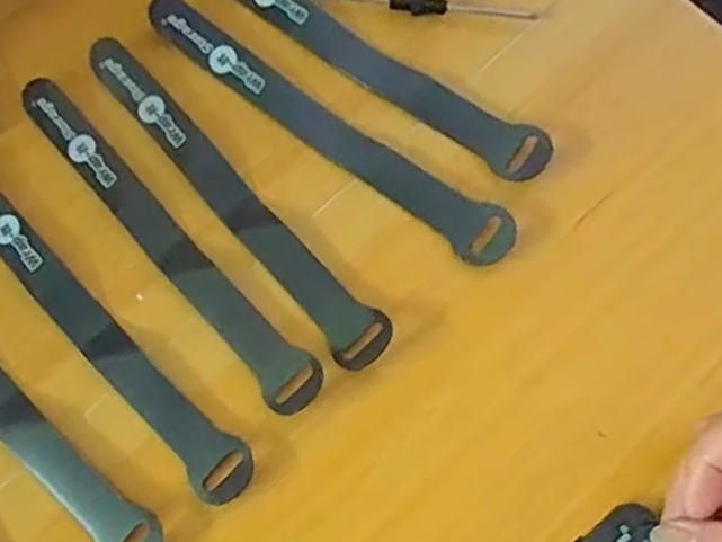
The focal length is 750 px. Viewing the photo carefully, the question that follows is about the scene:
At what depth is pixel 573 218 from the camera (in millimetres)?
341

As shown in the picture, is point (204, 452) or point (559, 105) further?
point (559, 105)

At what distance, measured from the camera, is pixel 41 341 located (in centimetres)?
30.9

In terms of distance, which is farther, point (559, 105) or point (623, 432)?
point (559, 105)

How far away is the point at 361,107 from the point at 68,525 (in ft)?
0.73

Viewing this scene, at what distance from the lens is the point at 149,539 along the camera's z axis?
28.2cm

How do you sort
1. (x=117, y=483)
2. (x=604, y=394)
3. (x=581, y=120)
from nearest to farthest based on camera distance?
1. (x=117, y=483)
2. (x=604, y=394)
3. (x=581, y=120)

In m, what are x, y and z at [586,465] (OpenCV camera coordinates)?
(0.090, 0.079, 0.307)

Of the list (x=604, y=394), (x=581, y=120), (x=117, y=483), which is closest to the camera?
(x=117, y=483)

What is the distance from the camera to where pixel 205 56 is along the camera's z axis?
1.165 feet

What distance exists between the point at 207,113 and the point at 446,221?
0.392 ft

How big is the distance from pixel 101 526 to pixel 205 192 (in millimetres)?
148

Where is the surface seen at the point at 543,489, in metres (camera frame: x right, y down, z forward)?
(0.072, 0.088, 0.305)

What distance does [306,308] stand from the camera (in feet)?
1.04

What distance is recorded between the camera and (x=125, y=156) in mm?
338

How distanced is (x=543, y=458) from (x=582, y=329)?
57 mm

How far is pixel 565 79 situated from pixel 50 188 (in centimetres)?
24.1

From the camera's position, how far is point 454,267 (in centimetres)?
32.8

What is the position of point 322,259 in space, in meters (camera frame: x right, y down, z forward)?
(-0.017, -0.005, 0.327)

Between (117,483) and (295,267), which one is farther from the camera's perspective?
(295,267)

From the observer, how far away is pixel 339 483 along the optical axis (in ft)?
0.98

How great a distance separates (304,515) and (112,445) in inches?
3.27

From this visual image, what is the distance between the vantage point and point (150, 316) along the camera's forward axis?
1.034 feet
